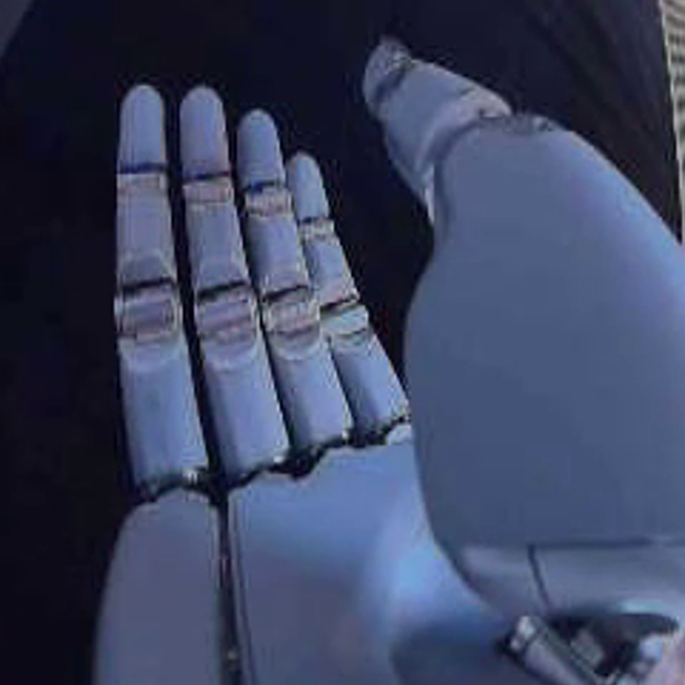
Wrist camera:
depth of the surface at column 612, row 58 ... 39 inches
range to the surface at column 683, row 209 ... 46 inches
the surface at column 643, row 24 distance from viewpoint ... 44 inches
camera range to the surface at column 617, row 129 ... 39 inches
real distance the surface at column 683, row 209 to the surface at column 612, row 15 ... 30 inches
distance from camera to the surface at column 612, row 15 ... 39 inches
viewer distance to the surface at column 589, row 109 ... 36 inches
